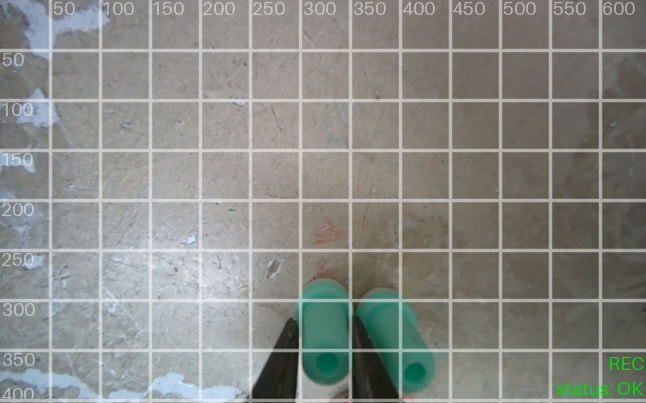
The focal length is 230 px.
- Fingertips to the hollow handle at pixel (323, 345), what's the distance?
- Approximately 2.0 centimeters
